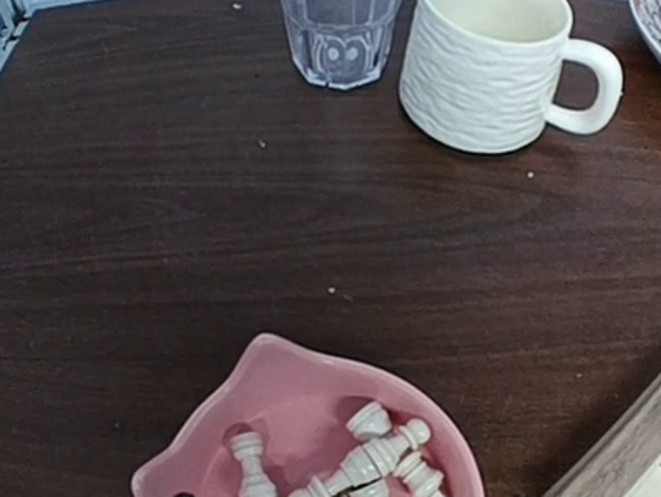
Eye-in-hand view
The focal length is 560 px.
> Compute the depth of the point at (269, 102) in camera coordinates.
about 14.3 inches
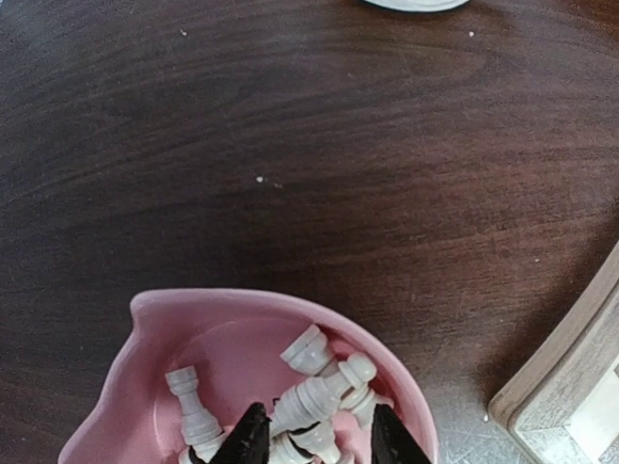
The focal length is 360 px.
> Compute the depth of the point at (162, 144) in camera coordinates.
about 6.8 inches
